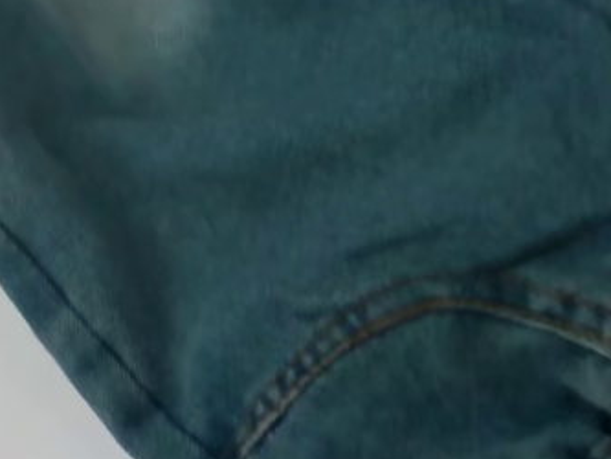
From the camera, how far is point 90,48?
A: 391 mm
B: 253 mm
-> A
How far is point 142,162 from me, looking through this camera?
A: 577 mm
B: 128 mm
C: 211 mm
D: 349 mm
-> D
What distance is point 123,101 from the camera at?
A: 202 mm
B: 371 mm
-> B
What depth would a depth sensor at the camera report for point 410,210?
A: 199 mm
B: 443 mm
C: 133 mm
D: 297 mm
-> D
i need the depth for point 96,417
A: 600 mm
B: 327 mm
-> B
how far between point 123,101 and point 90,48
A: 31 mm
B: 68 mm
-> A
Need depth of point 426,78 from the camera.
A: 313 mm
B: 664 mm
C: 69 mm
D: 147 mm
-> A
